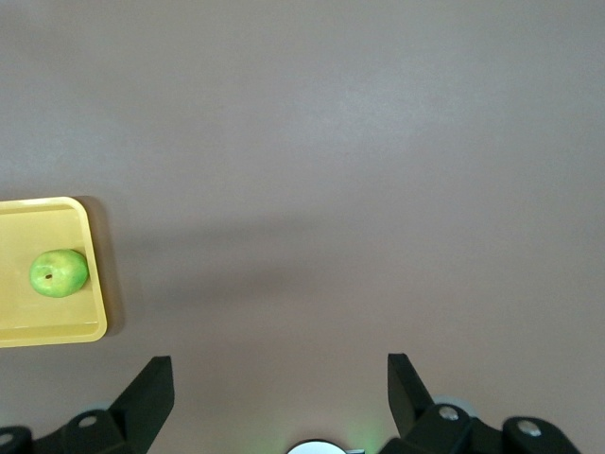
Can you tell me whether the surface at column 253, row 160 or the surface at column 51, row 406 is closer to the camera?
Answer:
surface at column 253, row 160
dist the surface at column 36, row 432 to the surface at column 388, row 410 in centimetres? Just the number.
Answer:
70.3
please estimate depth for the surface at column 346, row 148
Answer in centimetres. Just the number.
Answer:
60.7
What's the camera's distance to the surface at column 388, row 410 in centimetres? Just the number.
Answer:
69.6
Guess how far the surface at column 233, row 362 is from the lens. Answer in centimetres. Just the number.
Answer:
68.8
Tell me how far into the scene the surface at column 476, row 409 sits, measured from the camera. Answer in centimetres. Just the number.
Answer:
68.8
